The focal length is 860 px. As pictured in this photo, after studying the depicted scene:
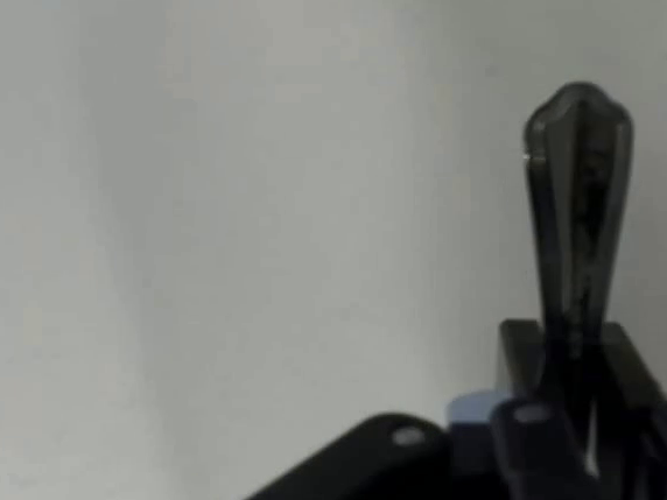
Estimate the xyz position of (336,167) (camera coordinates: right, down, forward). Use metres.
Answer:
(0.001, -0.025, 0.262)

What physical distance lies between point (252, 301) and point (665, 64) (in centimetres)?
15.8

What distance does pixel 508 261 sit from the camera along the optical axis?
256mm

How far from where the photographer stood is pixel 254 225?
0.835 feet

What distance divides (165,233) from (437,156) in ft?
0.280

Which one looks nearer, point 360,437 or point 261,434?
point 360,437

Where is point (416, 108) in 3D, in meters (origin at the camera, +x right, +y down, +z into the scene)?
(0.026, -0.044, 0.270)

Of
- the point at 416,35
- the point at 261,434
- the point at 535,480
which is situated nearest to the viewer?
the point at 535,480

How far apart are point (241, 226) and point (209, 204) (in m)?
0.012

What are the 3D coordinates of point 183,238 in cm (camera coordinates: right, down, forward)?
(-4.3, -0.3, 25.2)

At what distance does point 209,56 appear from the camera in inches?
10.65

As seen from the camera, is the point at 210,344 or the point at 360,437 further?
the point at 210,344

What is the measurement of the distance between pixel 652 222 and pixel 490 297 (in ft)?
0.195

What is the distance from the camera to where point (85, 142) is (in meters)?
0.259

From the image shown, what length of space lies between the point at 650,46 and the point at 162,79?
0.160m

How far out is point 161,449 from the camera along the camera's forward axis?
9.18 inches

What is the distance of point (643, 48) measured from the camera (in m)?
0.282

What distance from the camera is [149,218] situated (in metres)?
0.253

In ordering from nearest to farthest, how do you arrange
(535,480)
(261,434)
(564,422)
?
(535,480)
(564,422)
(261,434)

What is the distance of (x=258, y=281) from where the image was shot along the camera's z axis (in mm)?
249

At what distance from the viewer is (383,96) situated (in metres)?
0.270

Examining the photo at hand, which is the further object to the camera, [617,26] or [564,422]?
[617,26]

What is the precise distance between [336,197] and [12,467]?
116 mm
